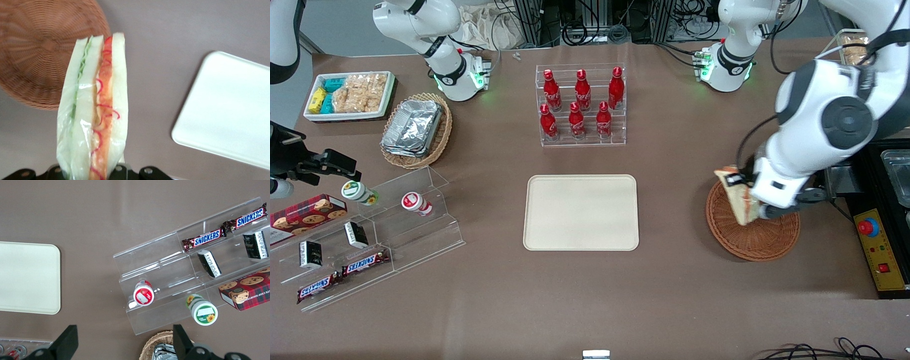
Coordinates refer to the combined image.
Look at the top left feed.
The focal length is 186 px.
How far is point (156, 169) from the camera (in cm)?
11.0
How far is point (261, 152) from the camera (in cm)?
51.6
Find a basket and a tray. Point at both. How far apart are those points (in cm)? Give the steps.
Basket: pixel (37, 37), depth ≈ 43.1 cm
Tray: pixel (227, 108), depth ≈ 48.0 cm
Offset in the image plane ≈ 50.6 cm
Depth offset = 48.0 - 43.1 = 4.9 cm
Distance = sqrt(offset in the image plane^2 + depth offset^2) = sqrt(50.6^2 + 4.9^2) = 50.8 cm
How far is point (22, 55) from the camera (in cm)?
44.5
